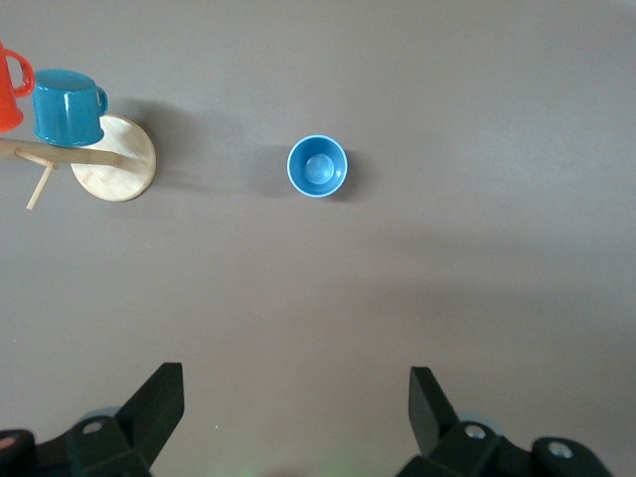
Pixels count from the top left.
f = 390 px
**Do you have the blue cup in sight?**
Yes.

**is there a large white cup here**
No.

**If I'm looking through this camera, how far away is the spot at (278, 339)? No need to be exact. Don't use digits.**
Six hundred forty-seven millimetres.

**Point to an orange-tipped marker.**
Orange-tipped marker not found.

